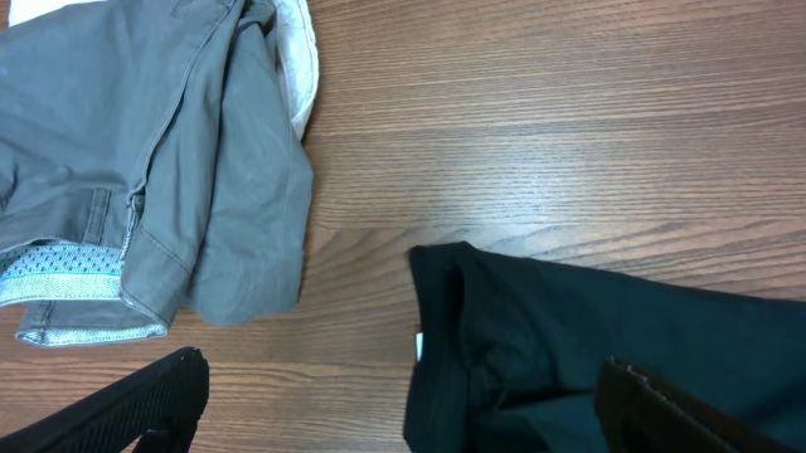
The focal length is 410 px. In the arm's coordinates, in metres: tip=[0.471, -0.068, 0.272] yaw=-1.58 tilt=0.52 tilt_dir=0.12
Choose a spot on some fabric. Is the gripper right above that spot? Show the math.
Fabric: pixel (527, 321)
Where the gripper would land: (424, 283)
Error right in the picture ≈ 0.085 m
Error up in the picture ≈ -0.029 m
Picture right, in the arm's axes = (cos(yaw), sin(yaw)) = (cos(-1.58), sin(-1.58)) = (-0.009, -1.000)
Picture up, in the arm's axes = (-sin(yaw), cos(yaw)) = (1.000, -0.009)
Move = error right · picture right + error up · picture up = 0.085 · (-0.009, -1.000) + (-0.029) · (1.000, -0.009) = (-0.030, -0.085) m
New position = tip + move = (0.471, -0.068) + (-0.030, -0.085) = (0.441, -0.153) m
Distance to move = √((-0.030)² + (-0.085)²) = 0.090 m
Lined up (within 0.02 m)? 0.090 ≥ 0.02, so no
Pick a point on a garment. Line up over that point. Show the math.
Garment: pixel (158, 178)
Where the gripper would land: (424, 283)
Error right in the picture ≈ -0.177 m
Error up in the picture ≈ 0.075 m
Picture right, in the arm's axes = (cos(yaw), sin(yaw)) = (cos(-1.58), sin(-1.58)) = (-0.009, -1.000)
Picture up, in the arm's axes = (-sin(yaw), cos(yaw)) = (1.000, -0.009)
Move = error right · picture right + error up · picture up = -0.177 · (-0.009, -1.000) + 0.075 · (1.000, -0.009) = (0.077, 0.176) m
New position = tip + move = (0.471, -0.068) + (0.077, 0.176) = (0.548, 0.108) m
Distance to move = √(0.077² + 0.176²) = 0.192 m
Lined up before the move (within 0.02 m)? 0.192 ≥ 0.02, so no
